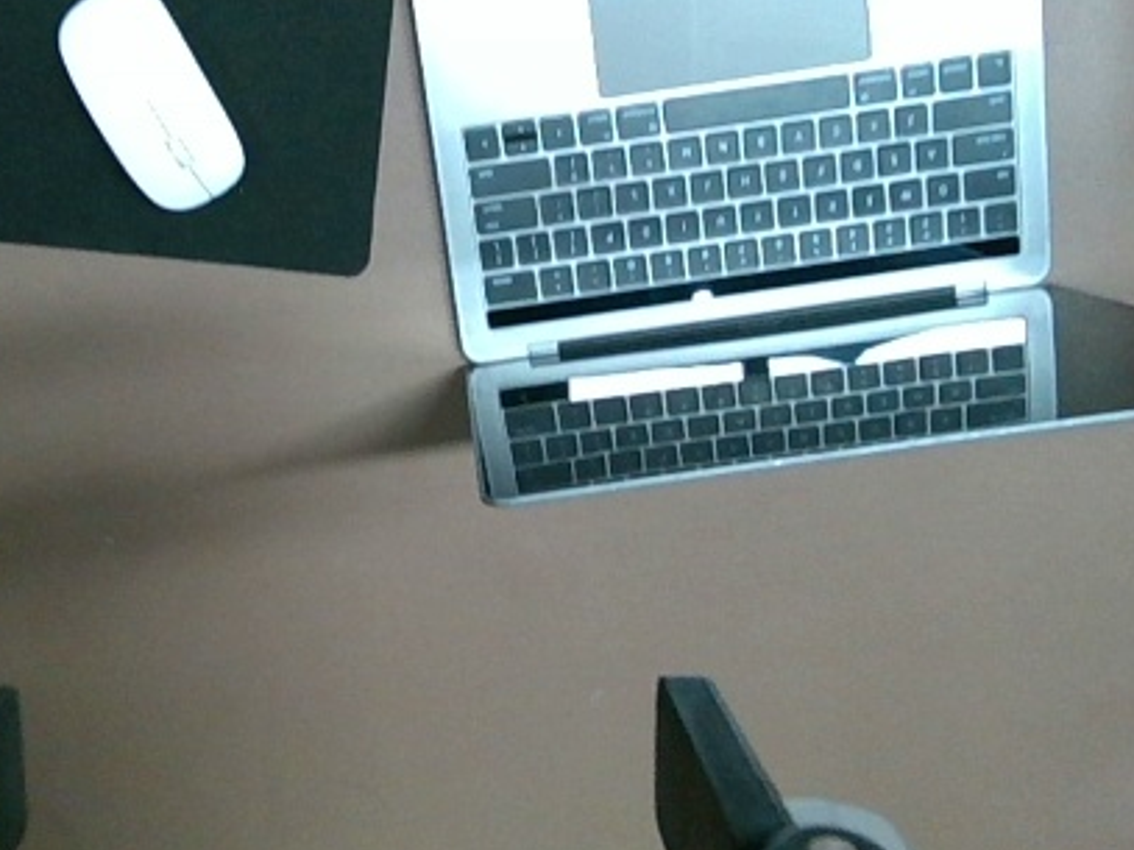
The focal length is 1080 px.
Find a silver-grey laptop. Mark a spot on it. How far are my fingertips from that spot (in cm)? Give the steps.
Where the fingertips would meet: pixel (344, 707), depth ≈ 16.4 cm
Silver-grey laptop: pixel (742, 121), depth ≈ 53.0 cm
Forward = object depth - fingertip depth = 53.0 - 16.4 = 36.6 cm
Right of the fingertips ≈ 17.2 cm
Down from the fingertips ≈ -15.0 cm
Distance = sqrt(forward^2 + right^2 + down^2) = sqrt(36.6^2 + 17.2^2 + (-15.0)^2) = 43.1 cm
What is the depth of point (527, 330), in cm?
55.1
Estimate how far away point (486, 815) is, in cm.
60.9
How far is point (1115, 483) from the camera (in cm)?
57.0
